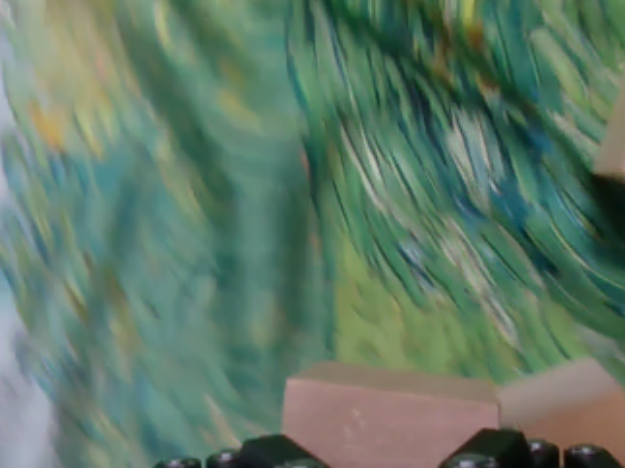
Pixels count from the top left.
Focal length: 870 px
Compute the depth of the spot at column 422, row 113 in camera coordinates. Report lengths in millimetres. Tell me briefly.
Around 358 millimeters.
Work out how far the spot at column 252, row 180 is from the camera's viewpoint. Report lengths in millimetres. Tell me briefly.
Looks like 359 millimeters.
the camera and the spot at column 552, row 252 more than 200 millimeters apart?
Yes
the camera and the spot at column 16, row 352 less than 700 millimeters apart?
Yes
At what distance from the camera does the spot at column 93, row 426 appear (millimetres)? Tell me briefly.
The depth is 383 millimeters.
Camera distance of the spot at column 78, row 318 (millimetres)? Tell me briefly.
Maybe 380 millimeters.
